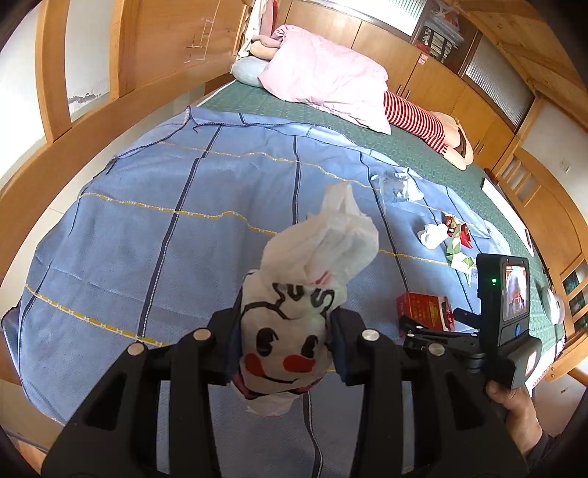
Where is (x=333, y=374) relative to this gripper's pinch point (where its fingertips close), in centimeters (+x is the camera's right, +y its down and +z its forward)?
(4.7, 9.9, 5.5)

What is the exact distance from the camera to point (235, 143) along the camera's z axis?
0.39m

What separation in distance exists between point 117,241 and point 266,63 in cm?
77.7

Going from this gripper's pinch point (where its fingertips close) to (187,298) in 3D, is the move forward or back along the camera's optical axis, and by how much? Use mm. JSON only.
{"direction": "forward", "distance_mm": 67}

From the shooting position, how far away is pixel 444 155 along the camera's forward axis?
832 mm

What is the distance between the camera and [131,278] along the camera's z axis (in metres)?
0.19

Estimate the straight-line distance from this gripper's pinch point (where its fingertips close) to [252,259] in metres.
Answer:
0.12

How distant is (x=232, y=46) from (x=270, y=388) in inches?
36.92

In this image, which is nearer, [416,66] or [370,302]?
[370,302]

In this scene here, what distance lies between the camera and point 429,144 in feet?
2.82

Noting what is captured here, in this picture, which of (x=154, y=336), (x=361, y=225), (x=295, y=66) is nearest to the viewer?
(x=361, y=225)

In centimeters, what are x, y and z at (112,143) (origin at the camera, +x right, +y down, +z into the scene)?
(-28.9, -15.5, 27.0)

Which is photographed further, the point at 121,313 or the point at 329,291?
the point at 121,313

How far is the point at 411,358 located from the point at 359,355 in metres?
0.02

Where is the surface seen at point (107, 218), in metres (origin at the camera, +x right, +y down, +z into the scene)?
(-0.222, -0.023, 0.218)

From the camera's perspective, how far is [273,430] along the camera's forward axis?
139mm

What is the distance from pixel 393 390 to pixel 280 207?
27.5 centimetres

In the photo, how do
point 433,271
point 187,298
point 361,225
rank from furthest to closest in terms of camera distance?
point 433,271, point 187,298, point 361,225

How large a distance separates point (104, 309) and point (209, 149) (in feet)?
0.98

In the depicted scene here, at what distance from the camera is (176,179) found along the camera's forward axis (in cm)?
28.9

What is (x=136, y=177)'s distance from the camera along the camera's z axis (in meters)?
0.27

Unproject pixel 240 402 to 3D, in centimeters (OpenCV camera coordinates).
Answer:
(-3.8, 14.0, 15.1)

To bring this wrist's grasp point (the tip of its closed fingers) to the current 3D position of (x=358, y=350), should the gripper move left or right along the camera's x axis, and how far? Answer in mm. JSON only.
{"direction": "right", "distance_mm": 27}

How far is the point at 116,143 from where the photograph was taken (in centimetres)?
28.2

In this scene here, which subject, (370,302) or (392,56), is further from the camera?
(392,56)

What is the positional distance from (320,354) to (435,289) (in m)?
0.30

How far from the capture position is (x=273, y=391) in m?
0.09
